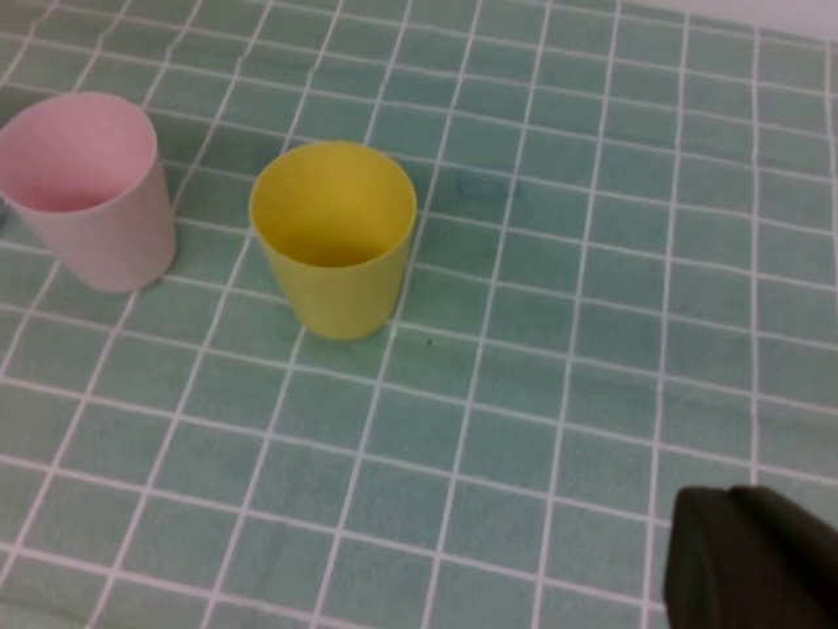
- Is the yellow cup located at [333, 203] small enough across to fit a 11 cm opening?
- Yes
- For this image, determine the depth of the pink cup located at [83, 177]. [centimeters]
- About 43.1 cm
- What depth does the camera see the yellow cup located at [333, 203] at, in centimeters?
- About 42.1 cm
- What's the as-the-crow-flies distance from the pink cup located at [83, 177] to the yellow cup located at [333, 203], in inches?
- About 5.4 in
